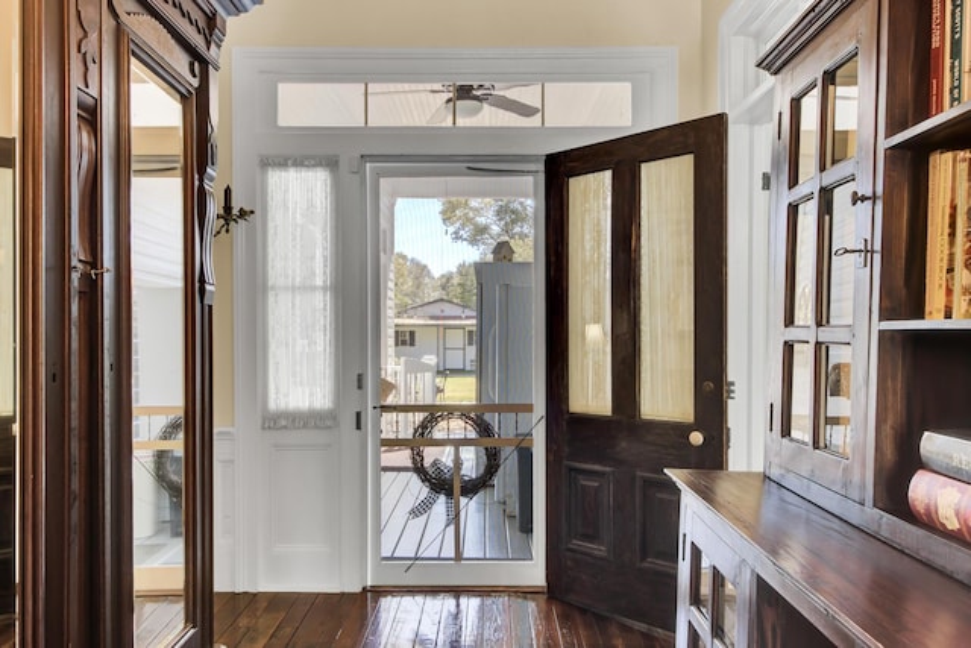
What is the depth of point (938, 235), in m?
1.080
